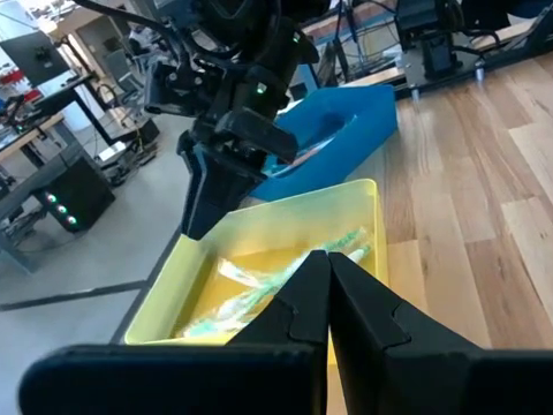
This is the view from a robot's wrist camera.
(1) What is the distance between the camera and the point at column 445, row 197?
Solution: That's 0.426 m.
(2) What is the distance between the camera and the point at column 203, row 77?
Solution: That's 0.304 m.
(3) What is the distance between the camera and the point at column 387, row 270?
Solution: That's 0.379 m.
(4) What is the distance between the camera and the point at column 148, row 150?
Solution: That's 4.259 m.
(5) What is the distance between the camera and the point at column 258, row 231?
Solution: That's 0.483 m.
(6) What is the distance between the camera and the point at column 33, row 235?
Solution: That's 3.641 m.
